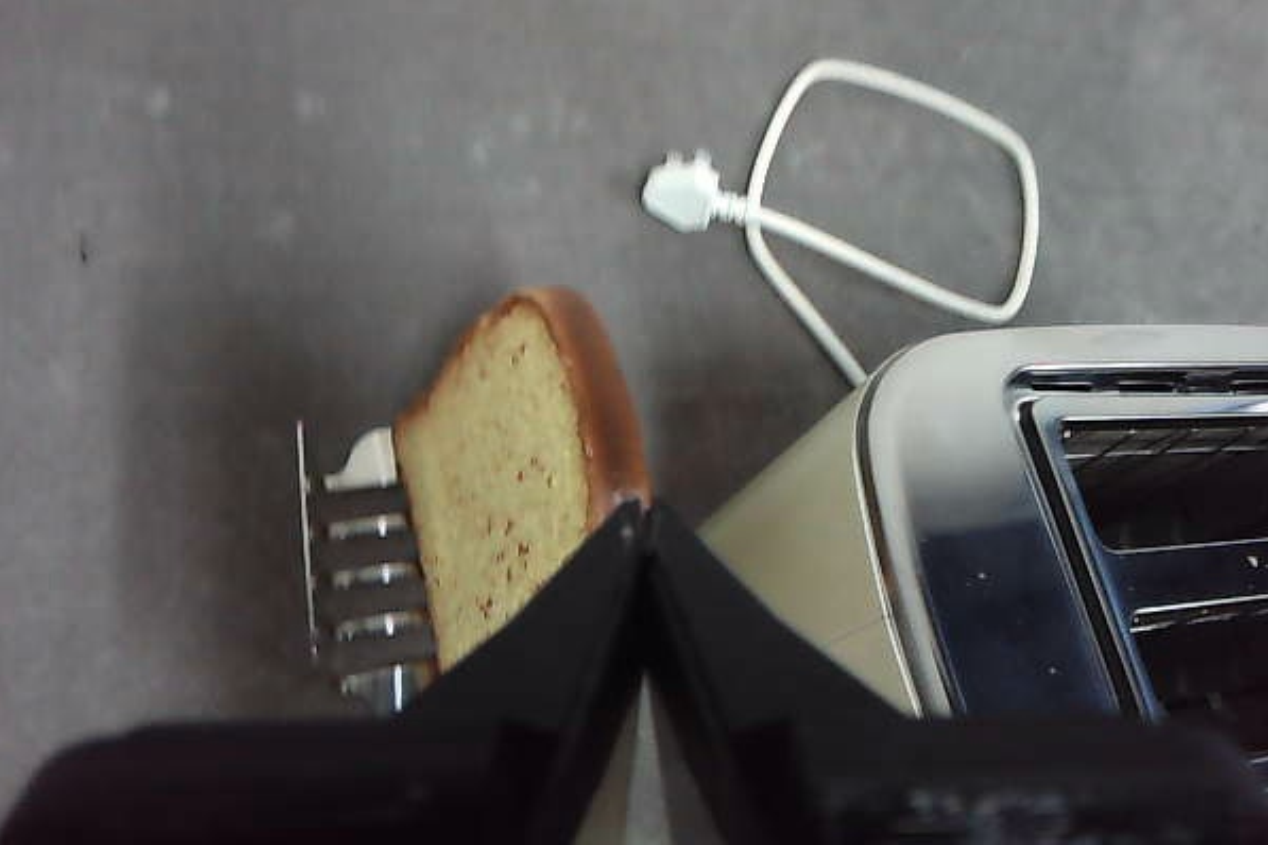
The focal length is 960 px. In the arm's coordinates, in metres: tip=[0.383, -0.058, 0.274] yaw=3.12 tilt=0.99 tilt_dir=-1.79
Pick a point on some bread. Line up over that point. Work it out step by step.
Bread: at (521, 446)
Where the gripper would land: (436, 818)
Error right in the image ≈ 0.003 m
Error up in the image ≈ 0.087 m
Image right, in the arm's axes = (cos(yaw), sin(yaw)) = (cos(3.12), sin(3.12)) = (-1.000, 0.022)
Image up, in the arm's axes = (-sin(yaw), cos(yaw)) = (-0.022, -1.000)
Move = error right * image right + error up * image up = 0.003 * (-1.000, 0.022) + 0.087 * (-0.022, -1.000) = (-0.005, -0.087) m
New position = tip + move = (0.383, -0.058) + (-0.005, -0.087) = (0.378, -0.145) m
Length of the move = sqrt((-0.005)^2 + (-0.087)^2) = 0.087 m
Lined up to begin with (within 0.02 m)? 0.087 >= 0.02, so no
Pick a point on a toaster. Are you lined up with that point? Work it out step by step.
Toaster: at (1043, 521)
Where the gripper would land: (436, 818)
Error right in the image ≈ 0.126 m
Error up in the image ≈ 0.047 m
Image right, in the arm's axes = (cos(yaw), sin(yaw)) = (cos(3.12), sin(3.12)) = (-1.000, 0.022)
Image up, in the arm's axes = (-sin(yaw), cos(yaw)) = (-0.022, -1.000)
Move = error right * image right + error up * image up = 0.126 * (-1.000, 0.022) + 0.047 * (-0.022, -1.000) = (-0.127, -0.044) m
New position = tip + move = (0.383, -0.058) + (-0.127, -0.044) = (0.256, -0.102) m
Length of the move = sqrt((-0.127)^2 + (-0.044)^2) = 0.134 m
Lined up (within 0.02 m)? 0.134 >= 0.02, so no
